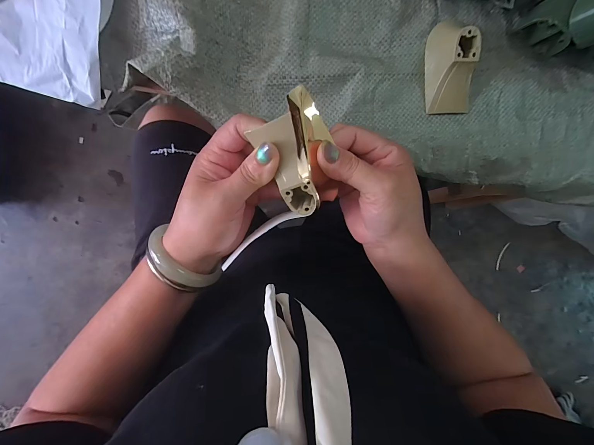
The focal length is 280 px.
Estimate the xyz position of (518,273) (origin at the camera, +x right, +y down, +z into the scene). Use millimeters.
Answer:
(870, 200, 1086)

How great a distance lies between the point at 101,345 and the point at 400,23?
1.323 feet

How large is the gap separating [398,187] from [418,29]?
0.605ft

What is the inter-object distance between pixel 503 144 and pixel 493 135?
15mm

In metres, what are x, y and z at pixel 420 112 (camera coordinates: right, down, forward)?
(0.126, -0.113, 0.284)

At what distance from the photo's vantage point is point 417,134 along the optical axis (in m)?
0.284

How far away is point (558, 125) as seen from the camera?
295 millimetres

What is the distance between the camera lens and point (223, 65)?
24.8 centimetres

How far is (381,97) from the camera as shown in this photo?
10.76 inches

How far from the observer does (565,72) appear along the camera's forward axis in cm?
29.3

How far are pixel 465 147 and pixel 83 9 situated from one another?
362 mm

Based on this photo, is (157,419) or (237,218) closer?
(157,419)

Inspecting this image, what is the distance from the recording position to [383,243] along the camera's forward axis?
0.230 meters

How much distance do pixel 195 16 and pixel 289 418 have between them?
28.9 centimetres

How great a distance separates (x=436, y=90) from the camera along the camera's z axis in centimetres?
27.6

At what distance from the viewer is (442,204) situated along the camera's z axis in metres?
1.053

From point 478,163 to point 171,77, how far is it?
308 mm

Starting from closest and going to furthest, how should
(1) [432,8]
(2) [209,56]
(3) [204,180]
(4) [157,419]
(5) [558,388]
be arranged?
1. (4) [157,419]
2. (3) [204,180]
3. (2) [209,56]
4. (1) [432,8]
5. (5) [558,388]

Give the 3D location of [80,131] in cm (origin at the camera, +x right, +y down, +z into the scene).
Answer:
(-70.3, -29.5, 89.7)

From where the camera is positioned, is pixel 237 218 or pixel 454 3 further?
pixel 454 3

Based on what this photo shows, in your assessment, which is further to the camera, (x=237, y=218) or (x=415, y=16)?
(x=415, y=16)

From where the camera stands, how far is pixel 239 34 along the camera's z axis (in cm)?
25.2

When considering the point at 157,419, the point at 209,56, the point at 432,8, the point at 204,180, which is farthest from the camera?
the point at 432,8
